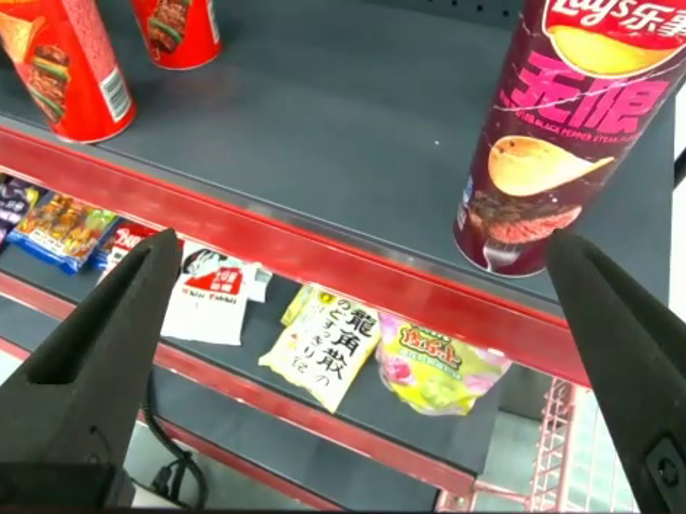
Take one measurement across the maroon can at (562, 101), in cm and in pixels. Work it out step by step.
Physical size ≈ 6.4 cm
Opposite edges: (504, 60), (630, 149)
Apparent size = √((630 - 504)² + (149 - 60)²) = 154 px
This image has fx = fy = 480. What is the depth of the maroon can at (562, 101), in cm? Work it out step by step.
Depth = focal length × physical size / apparent size = 480 × 6.4 / 154 = 19.9 cm
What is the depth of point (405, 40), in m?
0.452
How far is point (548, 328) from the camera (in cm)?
27.8
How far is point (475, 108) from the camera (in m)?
0.387
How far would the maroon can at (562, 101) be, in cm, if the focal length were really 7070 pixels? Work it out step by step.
Depth = focal length × physical size / apparent size = 7070 × 6.4 / 154 = 293.8 cm
